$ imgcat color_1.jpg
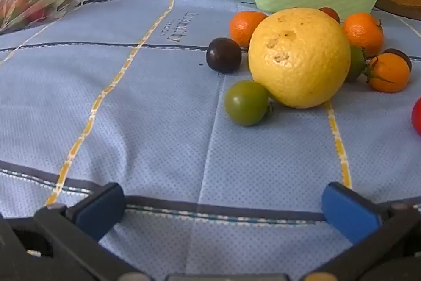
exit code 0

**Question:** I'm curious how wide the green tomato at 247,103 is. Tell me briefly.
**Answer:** 28 mm wide.

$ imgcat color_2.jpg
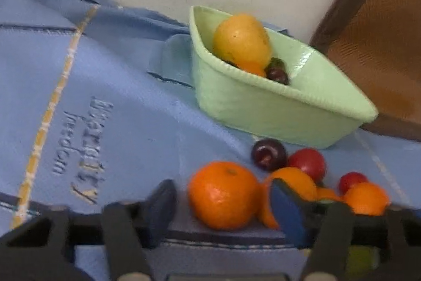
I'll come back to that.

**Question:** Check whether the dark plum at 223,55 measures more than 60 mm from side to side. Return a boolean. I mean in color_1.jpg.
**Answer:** false

